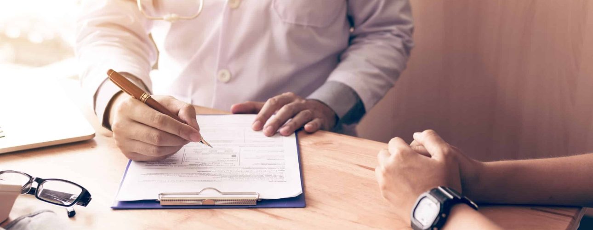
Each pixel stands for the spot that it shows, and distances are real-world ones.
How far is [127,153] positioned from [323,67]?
27.5 inches

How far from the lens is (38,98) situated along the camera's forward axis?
1.08m

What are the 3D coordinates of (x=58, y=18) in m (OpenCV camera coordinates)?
(-0.92, -0.37, 1.77)

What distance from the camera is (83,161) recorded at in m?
0.83

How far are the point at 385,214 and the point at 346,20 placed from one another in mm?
809

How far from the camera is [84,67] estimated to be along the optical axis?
1117 mm

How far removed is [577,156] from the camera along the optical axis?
759mm

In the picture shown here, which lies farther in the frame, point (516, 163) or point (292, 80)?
point (292, 80)

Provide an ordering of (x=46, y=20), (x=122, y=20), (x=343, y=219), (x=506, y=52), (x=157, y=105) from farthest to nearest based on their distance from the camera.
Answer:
(x=46, y=20), (x=506, y=52), (x=122, y=20), (x=157, y=105), (x=343, y=219)

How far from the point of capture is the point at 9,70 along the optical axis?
4.28 ft

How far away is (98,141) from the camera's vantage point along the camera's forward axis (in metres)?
0.91

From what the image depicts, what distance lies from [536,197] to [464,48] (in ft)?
2.94

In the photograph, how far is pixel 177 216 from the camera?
656 mm

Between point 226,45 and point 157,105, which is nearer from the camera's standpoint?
point 157,105

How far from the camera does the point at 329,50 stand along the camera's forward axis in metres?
1.33

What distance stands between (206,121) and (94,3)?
1.65 feet

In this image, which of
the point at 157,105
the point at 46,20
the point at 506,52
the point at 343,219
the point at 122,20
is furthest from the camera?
the point at 46,20

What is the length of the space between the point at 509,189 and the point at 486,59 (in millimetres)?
874

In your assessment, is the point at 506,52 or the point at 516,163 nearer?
the point at 516,163

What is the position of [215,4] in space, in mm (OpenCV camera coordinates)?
(-212, -290, 1204)

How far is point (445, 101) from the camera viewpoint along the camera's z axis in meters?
1.61

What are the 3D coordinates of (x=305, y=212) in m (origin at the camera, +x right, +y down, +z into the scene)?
(0.01, 0.14, 0.67)

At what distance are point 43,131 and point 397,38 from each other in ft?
3.05
